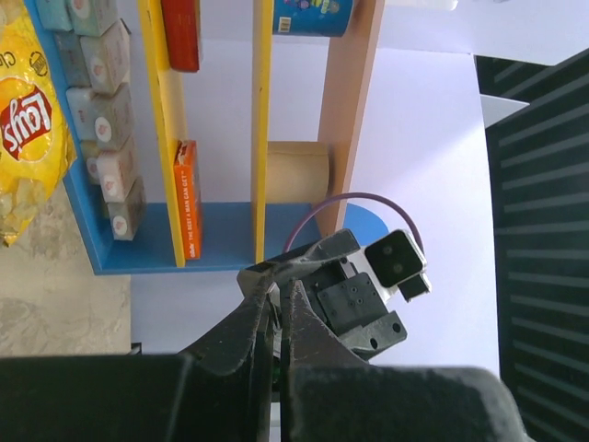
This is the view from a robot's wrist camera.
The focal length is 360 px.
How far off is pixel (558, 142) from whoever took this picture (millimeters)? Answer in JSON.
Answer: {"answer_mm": 2122}
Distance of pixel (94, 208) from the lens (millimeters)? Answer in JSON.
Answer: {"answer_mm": 555}
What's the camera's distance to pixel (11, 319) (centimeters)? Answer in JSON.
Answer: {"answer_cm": 36.6}
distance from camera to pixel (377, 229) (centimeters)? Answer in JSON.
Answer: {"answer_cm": 74.2}
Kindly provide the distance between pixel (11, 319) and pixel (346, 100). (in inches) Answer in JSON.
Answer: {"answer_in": 19.3}
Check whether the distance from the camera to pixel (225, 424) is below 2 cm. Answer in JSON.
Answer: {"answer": false}
